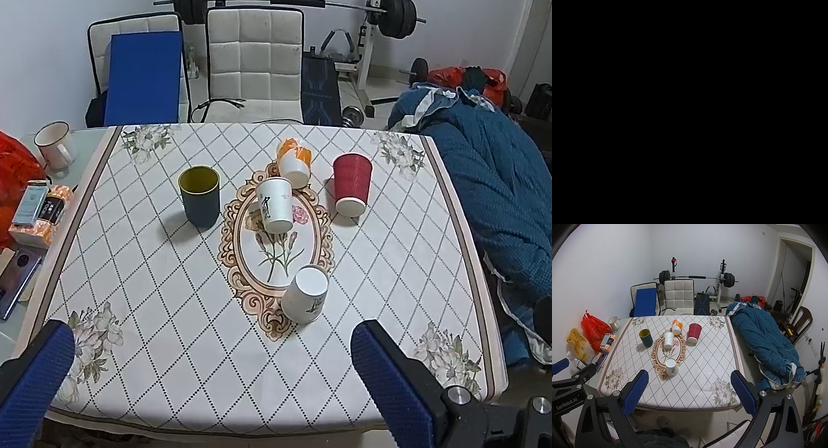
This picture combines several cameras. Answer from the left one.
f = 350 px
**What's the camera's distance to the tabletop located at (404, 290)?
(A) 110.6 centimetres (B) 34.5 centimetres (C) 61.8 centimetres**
(C)

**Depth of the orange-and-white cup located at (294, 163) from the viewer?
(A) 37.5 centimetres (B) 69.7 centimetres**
(B)

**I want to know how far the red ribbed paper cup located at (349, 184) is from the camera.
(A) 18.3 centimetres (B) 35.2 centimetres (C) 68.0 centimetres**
(C)

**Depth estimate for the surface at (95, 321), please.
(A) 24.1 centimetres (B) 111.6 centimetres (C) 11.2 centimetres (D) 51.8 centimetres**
(D)

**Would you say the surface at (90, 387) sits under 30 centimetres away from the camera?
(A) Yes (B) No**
(B)

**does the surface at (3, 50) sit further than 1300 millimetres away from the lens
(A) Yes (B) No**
(B)

